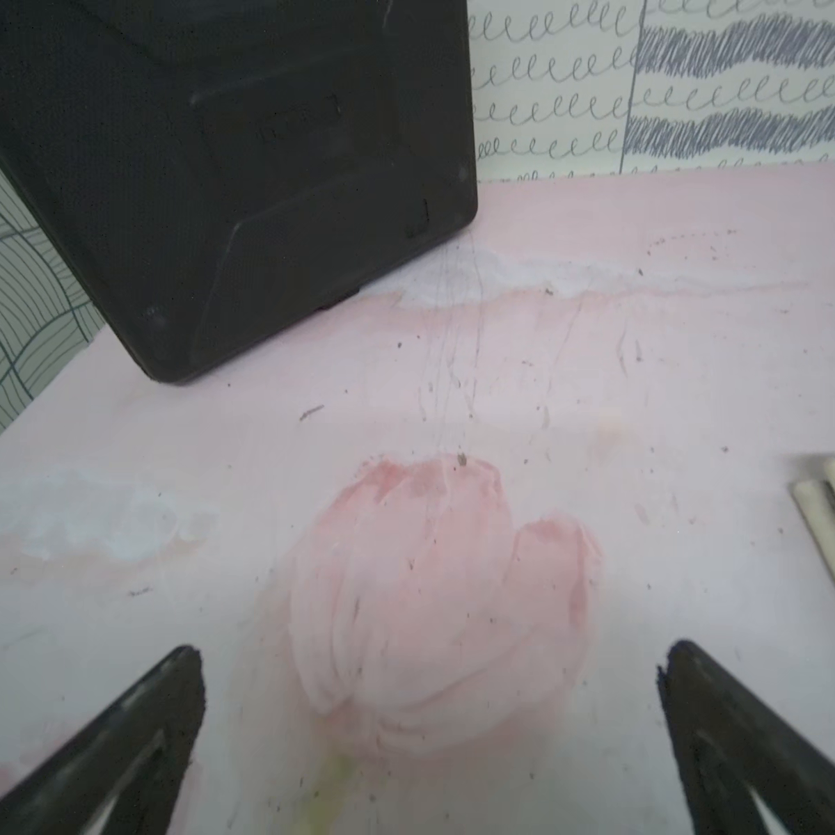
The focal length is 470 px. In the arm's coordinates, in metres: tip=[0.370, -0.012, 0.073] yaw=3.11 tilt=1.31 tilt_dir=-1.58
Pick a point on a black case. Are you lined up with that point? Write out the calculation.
Black case: at (232, 149)
Going straight down, the gripper lands at: (458, 757)
Error right in the picture ≈ -0.084 m
Error up in the picture ≈ 0.192 m
Picture right, in the arm's axes = (cos(yaw), sin(yaw)) = (cos(3.11), sin(3.11)) = (-1.000, 0.032)
Picture up, in the arm's axes = (-sin(yaw), cos(yaw)) = (-0.032, -1.000)
Move = error right × picture right + error up × picture up = -0.084 × (-1.000, 0.032) + 0.192 × (-0.032, -1.000) = (0.078, -0.195) m
Target = tip + move = (0.370, -0.012) + (0.078, -0.195) = (0.448, -0.207) m
Distance to move = √(0.078² + (-0.195)²) = 0.210 m
Lined up (within 0.02 m)? 0.210 ≥ 0.02, so no
